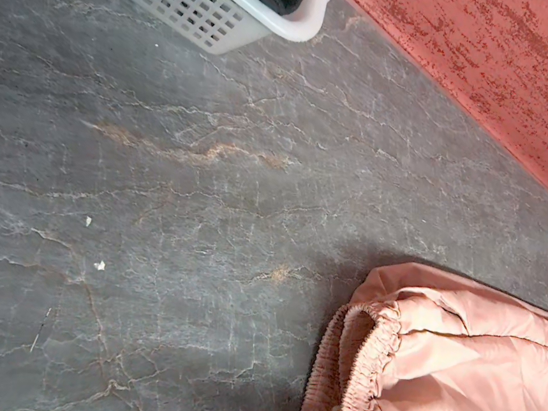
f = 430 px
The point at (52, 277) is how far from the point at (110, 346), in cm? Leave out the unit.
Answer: 5.4
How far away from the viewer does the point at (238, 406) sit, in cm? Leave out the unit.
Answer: 32.6
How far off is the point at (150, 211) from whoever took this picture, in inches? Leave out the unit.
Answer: 13.0
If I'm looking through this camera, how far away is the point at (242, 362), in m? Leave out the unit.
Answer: 0.337
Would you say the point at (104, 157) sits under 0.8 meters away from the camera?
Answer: Yes
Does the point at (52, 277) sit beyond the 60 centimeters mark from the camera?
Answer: No
